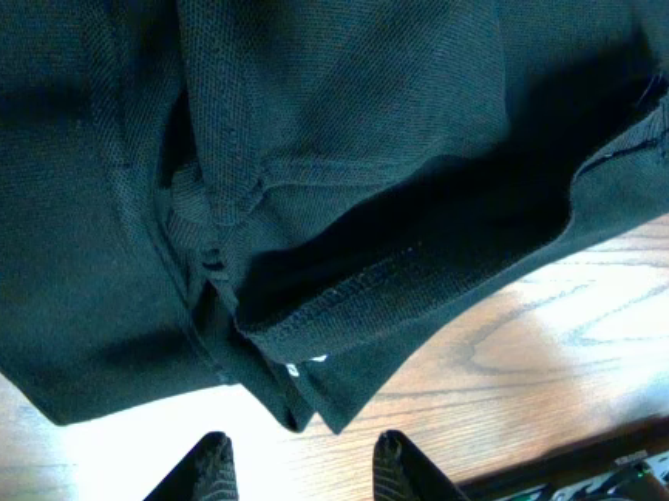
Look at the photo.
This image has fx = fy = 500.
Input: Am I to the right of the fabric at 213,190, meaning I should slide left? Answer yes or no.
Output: Yes.
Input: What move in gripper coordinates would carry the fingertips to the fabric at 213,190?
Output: Left 2.5 centimetres; up 3.3 centimetres; forward 6.4 centimetres.
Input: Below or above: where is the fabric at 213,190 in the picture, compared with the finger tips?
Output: Above.
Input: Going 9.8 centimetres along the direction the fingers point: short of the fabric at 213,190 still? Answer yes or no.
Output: No.
